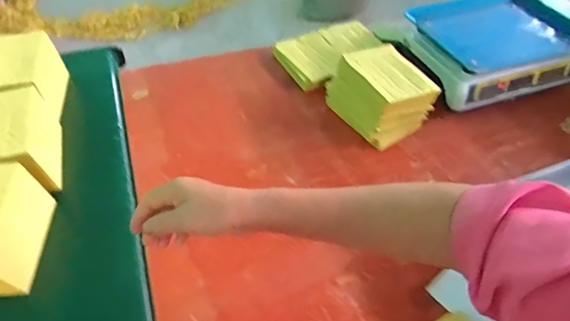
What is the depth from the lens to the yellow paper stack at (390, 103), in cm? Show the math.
Opposite edges: (340, 57), (420, 127)
Physical size across the line of sight ≈ 21.2 cm
Size in the image = √((420 − 340)² + (127 − 57)²) = 106 px
Focal length ≈ 380 px
Depth = focal length × physical size ÷ size in the image = 380 × 21.2 ÷ 106 = 76.0 cm
